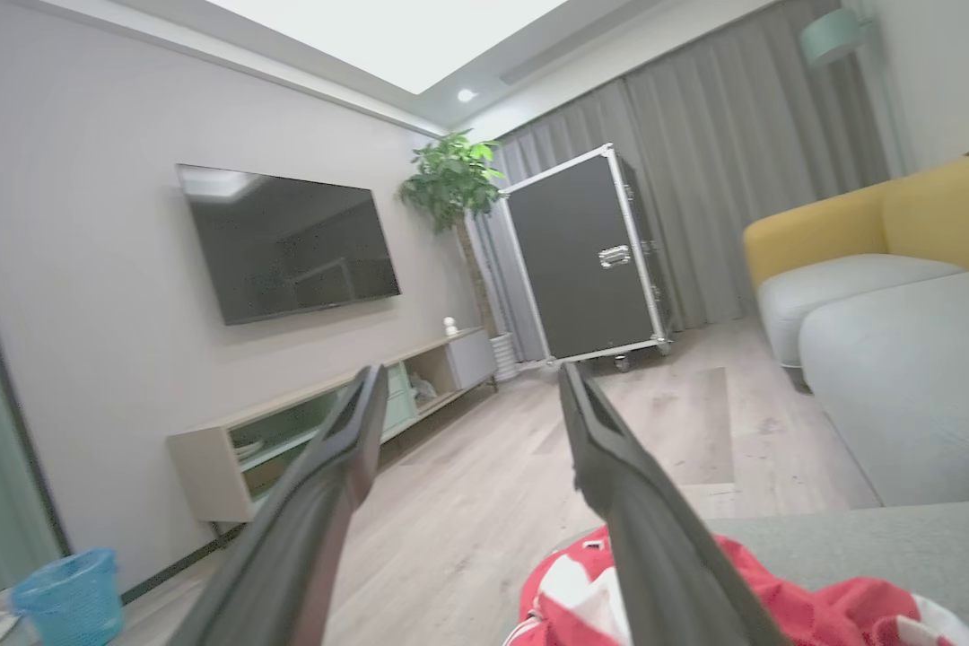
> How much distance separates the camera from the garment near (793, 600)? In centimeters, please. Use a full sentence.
The camera sees the garment near (793, 600) at a depth of 22.8 centimeters.
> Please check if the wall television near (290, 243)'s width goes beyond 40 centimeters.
yes
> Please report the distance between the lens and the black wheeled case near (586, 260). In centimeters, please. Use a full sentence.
Seen from the camera, the black wheeled case near (586, 260) lies at a depth of 263.2 centimeters.
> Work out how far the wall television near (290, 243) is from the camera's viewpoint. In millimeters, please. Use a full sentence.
The depth of the wall television near (290, 243) is 2253 millimeters.
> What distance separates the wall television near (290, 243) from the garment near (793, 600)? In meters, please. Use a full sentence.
As the crow flies, the wall television near (290, 243) to the garment near (793, 600) is 2.396 meters.
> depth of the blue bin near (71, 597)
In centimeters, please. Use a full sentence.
The blue bin near (71, 597) has a depth from the camera of 120.3 centimeters.
